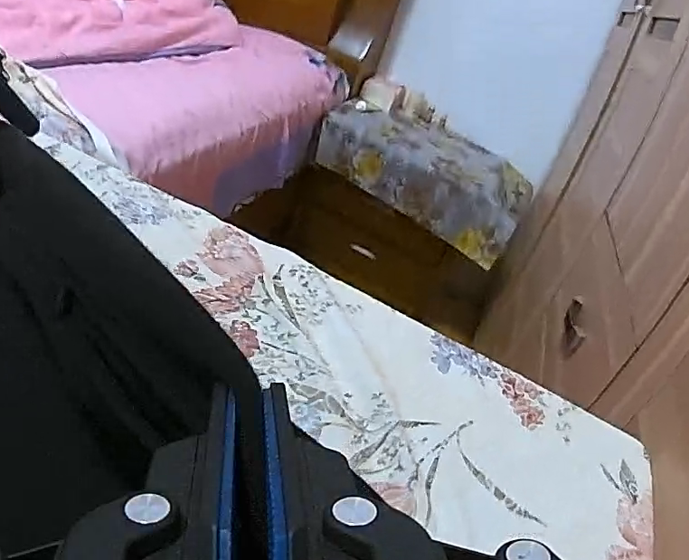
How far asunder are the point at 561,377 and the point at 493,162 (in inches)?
38.12

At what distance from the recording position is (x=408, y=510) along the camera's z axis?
28.0cm

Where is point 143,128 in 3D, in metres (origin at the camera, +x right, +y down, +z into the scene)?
(-0.305, -0.236, 0.802)

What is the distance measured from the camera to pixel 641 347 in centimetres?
50.1

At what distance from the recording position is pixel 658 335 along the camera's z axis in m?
0.476

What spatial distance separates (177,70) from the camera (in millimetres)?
1033

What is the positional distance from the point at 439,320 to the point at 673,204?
1.035 metres

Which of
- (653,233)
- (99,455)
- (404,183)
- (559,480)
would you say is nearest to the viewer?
(99,455)

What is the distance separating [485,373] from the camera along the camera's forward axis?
15.38 inches

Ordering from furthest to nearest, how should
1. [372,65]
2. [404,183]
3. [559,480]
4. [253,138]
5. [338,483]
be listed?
1. [372,65]
2. [404,183]
3. [253,138]
4. [559,480]
5. [338,483]

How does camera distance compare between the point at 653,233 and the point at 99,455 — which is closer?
the point at 99,455

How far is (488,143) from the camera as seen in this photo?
1627 mm

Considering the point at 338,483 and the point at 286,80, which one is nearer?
the point at 338,483

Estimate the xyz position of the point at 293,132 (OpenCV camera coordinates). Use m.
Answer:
(-0.109, -0.330, 1.224)

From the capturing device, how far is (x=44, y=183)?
0.243m

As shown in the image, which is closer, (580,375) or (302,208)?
(580,375)

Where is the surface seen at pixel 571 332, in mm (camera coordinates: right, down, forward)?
(321, 73, 742)

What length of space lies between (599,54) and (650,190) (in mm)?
952

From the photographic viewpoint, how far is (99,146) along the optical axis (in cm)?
69.5

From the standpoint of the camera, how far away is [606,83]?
1.178m

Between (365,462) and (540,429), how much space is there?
0.141 m

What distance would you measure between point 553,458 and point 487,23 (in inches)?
56.41

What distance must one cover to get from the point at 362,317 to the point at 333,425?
10.3 centimetres
